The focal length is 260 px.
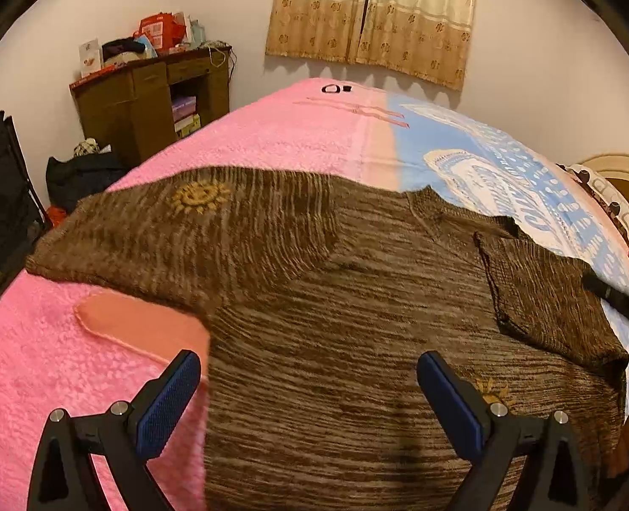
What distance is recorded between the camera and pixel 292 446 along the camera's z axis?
9.3 centimetres

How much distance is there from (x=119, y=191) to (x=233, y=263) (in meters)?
0.19

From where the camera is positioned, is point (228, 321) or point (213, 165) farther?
point (213, 165)

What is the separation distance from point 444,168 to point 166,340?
1.319 feet

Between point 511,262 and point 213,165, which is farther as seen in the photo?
point 213,165

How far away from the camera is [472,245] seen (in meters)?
0.22

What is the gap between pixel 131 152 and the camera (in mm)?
1055

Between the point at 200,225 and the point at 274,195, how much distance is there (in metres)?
0.07

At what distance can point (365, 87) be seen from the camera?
3.025ft

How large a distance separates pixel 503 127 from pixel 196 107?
2.30 metres

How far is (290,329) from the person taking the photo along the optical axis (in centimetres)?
13.5

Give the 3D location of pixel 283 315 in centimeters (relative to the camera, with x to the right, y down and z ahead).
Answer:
(-1.7, 3.3, 14.0)

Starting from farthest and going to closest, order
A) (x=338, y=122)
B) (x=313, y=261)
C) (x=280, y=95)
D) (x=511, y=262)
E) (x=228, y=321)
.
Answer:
1. (x=280, y=95)
2. (x=338, y=122)
3. (x=511, y=262)
4. (x=313, y=261)
5. (x=228, y=321)

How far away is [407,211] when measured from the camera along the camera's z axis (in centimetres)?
23.1

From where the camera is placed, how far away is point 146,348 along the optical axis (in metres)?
0.12

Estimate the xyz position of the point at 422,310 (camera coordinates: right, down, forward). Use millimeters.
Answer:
(71, 35, 157)

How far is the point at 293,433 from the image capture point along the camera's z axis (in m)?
0.10

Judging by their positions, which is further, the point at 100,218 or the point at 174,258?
the point at 100,218

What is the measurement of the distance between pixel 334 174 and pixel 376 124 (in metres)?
0.28

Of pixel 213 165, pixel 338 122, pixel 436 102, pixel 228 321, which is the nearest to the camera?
pixel 228 321

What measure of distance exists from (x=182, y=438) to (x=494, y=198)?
43.4 cm

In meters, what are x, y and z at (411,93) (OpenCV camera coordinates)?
(0.714, -1.213, 1.560)

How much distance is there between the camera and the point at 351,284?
0.16 metres
